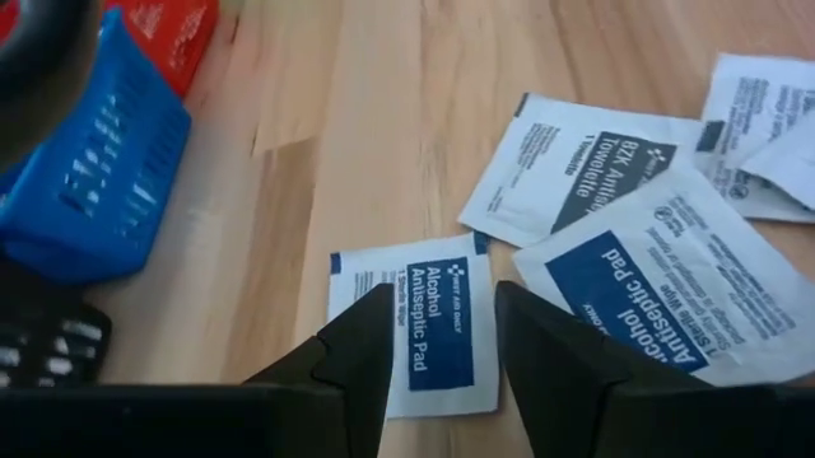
Prompt: In the image, should the white wipe packet seen at <437, 269> move up or down to reach the blue bin seen at <85, 191>?
[1] up [2] down
Response: [1]

Prompt: Going by the photo, to move the white wipe packet seen at <437, 269> to where the blue bin seen at <85, 191> is, would you go right or left?
[1] right [2] left
Response: [2]

